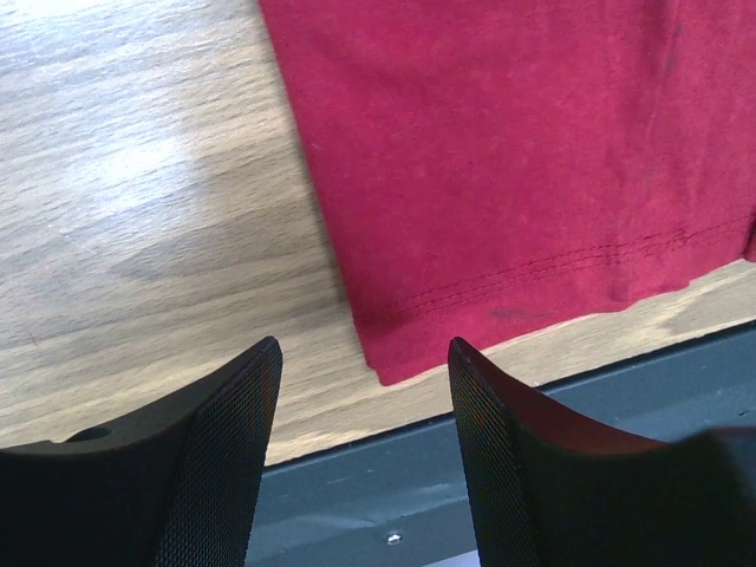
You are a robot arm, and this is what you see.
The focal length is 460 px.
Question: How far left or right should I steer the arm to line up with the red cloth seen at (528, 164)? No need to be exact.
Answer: 5 centimetres to the right

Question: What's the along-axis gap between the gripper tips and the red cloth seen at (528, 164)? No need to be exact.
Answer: 4 centimetres

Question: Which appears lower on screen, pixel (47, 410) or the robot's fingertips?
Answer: pixel (47, 410)

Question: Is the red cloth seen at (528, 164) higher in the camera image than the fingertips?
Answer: yes

